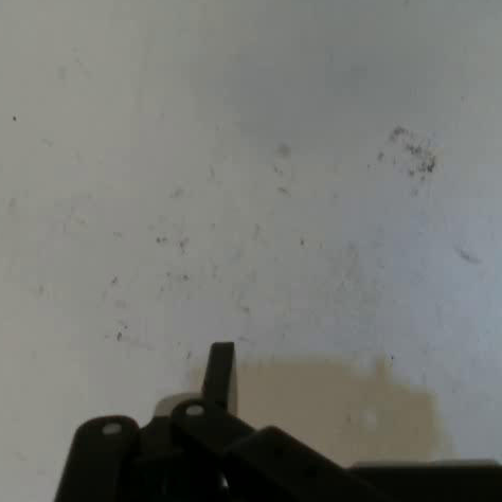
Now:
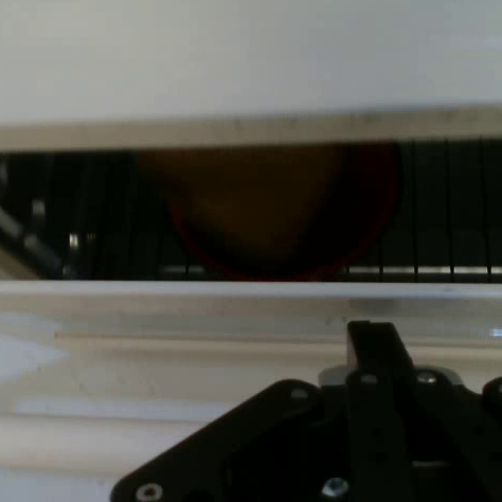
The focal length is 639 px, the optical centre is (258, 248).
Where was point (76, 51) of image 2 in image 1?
out of view
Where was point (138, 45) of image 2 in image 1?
out of view
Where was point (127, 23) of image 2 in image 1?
out of view
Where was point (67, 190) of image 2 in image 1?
out of view
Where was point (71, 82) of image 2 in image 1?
out of view
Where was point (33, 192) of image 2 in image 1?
out of view
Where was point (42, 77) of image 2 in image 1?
out of view
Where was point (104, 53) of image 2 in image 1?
out of view
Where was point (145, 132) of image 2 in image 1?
out of view
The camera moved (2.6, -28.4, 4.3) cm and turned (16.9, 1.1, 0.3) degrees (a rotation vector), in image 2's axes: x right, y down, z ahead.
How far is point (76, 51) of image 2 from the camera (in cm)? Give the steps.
In image 1: out of view, so can't triangulate
Estimated depth ≈ 21.2 cm
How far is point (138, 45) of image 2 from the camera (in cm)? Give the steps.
In image 1: out of view, so can't triangulate
Estimated depth ≈ 20.8 cm
